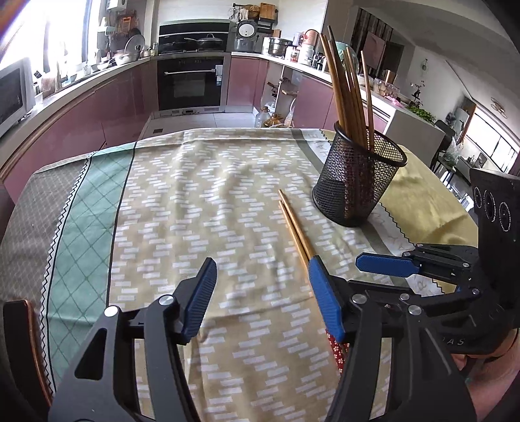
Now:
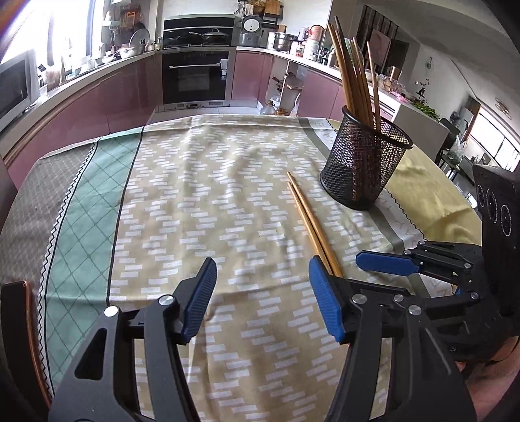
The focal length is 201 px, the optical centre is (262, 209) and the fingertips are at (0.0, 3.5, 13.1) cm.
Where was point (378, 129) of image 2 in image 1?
[371, 145]
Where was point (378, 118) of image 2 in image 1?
[372, 131]
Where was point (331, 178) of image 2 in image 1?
[324, 196]
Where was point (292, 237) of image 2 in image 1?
[282, 259]
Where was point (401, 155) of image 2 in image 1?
[394, 173]
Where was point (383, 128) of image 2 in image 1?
[376, 143]
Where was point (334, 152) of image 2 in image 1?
[326, 169]
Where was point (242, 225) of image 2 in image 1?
[233, 248]
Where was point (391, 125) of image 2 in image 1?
[385, 138]
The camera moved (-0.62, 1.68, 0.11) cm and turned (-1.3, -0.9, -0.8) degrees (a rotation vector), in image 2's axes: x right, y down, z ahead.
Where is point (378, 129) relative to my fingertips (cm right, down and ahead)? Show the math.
Same point in image 1: (371, 145)
Lens distortion: too large to triangulate
Depth by eye ≈ 20.2 cm
Right of the camera ≈ 14.3 cm
Down from the camera ≈ -9.9 cm
From the fingertips = (right, down, depth) - fingertips = (14.3, -9.9, 20.2) - (0.0, 3.5, 13.1) = (14.3, -13.4, 7.1) cm
Between the fingers? no
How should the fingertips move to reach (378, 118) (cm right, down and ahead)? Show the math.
Same point in image 1: (372, 131)
Lens distortion: too large to triangulate
Depth by eye ≈ 19.9 cm
Right of the camera ≈ 14.4 cm
Down from the camera ≈ -11.4 cm
From the fingertips = (right, down, depth) - fingertips = (14.4, -11.4, 19.9) - (0.0, 3.5, 13.1) = (14.4, -14.9, 6.8) cm
Between the fingers? no
